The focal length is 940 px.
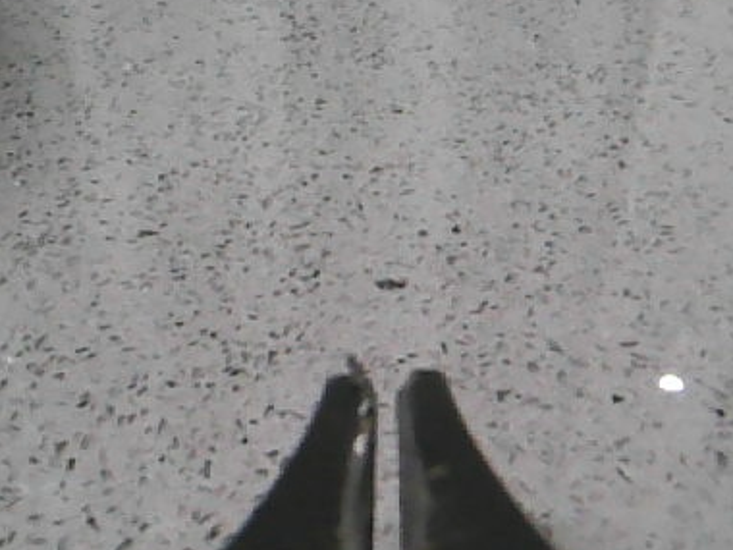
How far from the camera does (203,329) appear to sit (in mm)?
186

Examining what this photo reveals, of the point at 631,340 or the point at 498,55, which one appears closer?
the point at 631,340

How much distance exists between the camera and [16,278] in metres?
0.20

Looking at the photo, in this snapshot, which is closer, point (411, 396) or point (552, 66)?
point (411, 396)

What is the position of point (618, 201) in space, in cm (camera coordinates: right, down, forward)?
(5.8, -1.7, 21.7)

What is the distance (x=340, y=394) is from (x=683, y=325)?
0.10m

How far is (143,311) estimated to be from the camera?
0.621 feet

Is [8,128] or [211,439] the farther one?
[8,128]

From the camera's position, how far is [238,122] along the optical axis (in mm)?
241

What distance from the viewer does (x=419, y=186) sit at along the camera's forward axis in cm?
22.1

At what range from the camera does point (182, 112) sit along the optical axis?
9.60 inches

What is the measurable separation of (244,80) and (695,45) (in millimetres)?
132

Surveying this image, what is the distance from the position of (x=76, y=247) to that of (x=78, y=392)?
4.1 centimetres

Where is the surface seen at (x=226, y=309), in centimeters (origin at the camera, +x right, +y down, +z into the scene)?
(-2.8, 0.7, 19.0)

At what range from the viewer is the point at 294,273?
0.649 ft

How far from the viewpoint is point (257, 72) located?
0.851 ft

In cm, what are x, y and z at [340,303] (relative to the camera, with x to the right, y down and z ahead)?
(-0.5, 0.6, 19.1)

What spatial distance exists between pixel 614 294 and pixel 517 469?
0.05m

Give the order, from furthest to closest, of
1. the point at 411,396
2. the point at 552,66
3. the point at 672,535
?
the point at 552,66 > the point at 672,535 > the point at 411,396

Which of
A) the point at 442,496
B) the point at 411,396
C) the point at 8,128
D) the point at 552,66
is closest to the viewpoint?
the point at 442,496

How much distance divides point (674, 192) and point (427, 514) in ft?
0.51

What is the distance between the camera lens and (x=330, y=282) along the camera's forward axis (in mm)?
196
